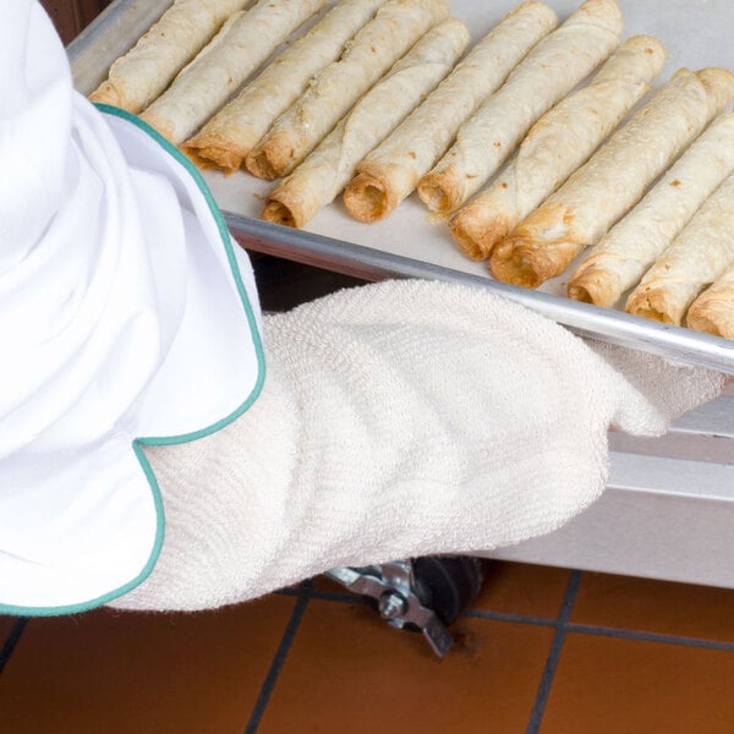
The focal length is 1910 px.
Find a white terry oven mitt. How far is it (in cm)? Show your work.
Position in the image: (399, 442)
Edges: (115, 603), (722, 378)
Apparent size = sqrt((722 - 115)^2 + (603 - 378)^2) = 647 px
Physical size ≈ 32.1 cm
Depth = focal length * physical size / apparent size = 1910 * 32.1 / 647 = 94.8 cm
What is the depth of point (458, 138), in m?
1.166
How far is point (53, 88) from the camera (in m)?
0.760
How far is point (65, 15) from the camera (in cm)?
133.2
